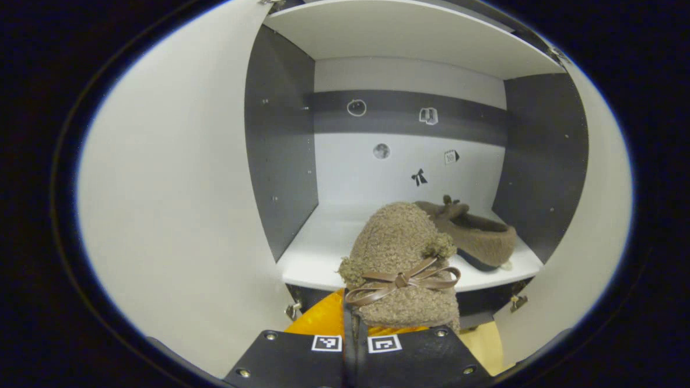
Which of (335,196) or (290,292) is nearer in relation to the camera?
(290,292)

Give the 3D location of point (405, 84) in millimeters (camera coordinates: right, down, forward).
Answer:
(138, -290, 346)

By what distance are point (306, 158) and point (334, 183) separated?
0.368 feet

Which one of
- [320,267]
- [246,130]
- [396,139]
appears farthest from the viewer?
[396,139]

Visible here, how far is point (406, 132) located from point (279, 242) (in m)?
0.38

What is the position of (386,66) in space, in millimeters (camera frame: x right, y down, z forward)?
(96, -344, 334)

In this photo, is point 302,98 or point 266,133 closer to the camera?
point 266,133

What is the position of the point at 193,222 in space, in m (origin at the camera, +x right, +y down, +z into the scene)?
(-0.131, 0.027, 0.120)

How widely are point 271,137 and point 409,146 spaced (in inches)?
12.02

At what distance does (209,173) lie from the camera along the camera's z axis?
0.14m

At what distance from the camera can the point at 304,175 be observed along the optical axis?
0.40 m

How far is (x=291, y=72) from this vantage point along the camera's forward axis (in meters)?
0.27

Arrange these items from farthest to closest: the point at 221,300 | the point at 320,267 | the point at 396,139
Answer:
the point at 396,139 → the point at 320,267 → the point at 221,300

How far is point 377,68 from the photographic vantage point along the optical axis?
341 mm

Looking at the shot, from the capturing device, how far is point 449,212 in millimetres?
294

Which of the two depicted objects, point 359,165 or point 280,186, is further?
point 359,165

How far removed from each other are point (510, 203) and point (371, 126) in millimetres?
419

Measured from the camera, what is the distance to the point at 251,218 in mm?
206

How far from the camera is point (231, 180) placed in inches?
6.67

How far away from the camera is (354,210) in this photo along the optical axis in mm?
473

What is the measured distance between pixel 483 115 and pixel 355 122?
0.33 meters

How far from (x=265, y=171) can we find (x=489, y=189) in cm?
53.2

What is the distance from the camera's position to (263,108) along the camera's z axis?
21.8cm
